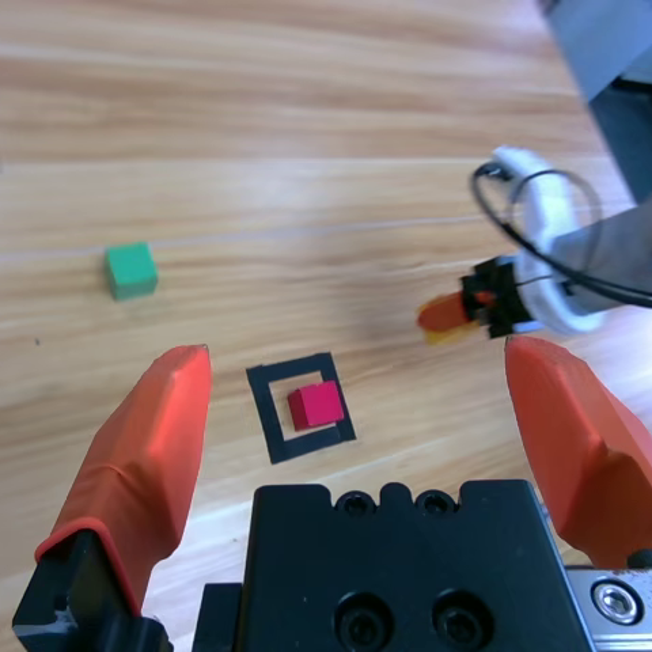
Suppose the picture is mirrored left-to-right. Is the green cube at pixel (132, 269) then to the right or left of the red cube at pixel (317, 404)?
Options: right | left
right

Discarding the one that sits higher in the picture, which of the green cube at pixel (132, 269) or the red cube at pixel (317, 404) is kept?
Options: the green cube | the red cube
the red cube

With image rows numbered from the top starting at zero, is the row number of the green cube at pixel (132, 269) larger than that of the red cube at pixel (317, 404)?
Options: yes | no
no

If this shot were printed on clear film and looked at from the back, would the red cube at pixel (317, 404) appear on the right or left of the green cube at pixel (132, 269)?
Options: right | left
left

